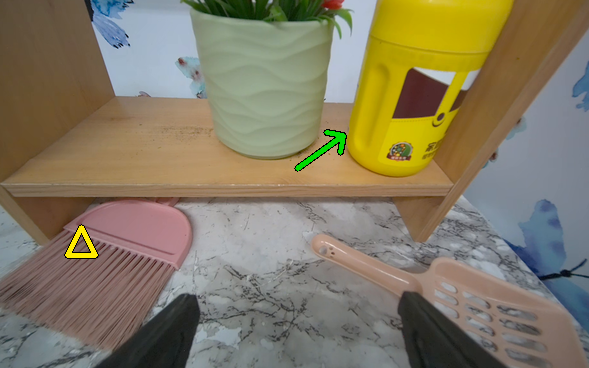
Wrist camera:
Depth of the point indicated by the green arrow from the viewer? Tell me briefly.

Depth: 22.1 cm.

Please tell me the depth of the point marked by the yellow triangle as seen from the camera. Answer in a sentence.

The point marked by the yellow triangle sits about 19.5 cm away.

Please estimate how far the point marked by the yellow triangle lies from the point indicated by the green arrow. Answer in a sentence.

I'd say 26.5 cm.

